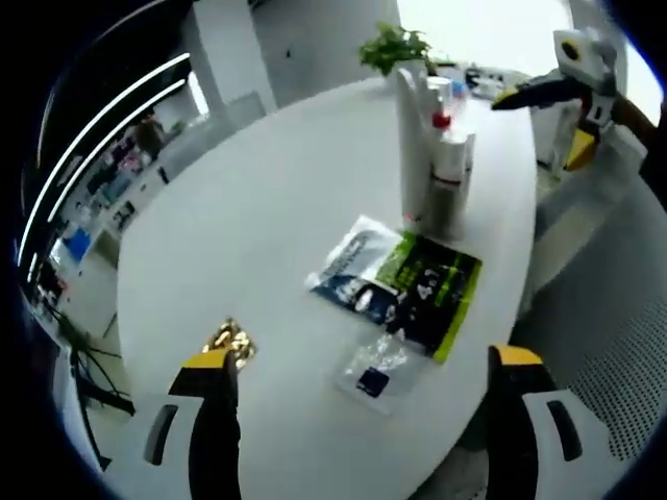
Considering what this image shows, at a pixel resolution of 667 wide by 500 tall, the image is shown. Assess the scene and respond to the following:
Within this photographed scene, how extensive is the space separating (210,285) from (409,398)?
284mm

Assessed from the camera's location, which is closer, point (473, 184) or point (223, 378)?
point (223, 378)

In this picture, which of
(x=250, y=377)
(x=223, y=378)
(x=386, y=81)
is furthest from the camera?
(x=386, y=81)

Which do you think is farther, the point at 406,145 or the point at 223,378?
the point at 406,145

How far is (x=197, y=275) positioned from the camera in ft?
0.928

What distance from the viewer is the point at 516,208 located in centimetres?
25.2

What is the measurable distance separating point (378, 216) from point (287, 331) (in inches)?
7.07

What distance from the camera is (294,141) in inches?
21.13

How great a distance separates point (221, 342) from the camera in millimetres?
209

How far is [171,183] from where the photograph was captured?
0.666 m

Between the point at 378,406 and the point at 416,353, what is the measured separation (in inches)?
2.22

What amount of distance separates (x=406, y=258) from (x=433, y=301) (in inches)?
2.20

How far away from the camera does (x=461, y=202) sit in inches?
8.19

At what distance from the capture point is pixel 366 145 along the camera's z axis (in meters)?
0.430

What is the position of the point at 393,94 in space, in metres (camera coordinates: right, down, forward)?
(0.175, -0.725, 0.785)

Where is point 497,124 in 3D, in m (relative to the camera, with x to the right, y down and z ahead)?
(0.422, -0.389, 0.463)

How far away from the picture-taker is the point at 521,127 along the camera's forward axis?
452mm
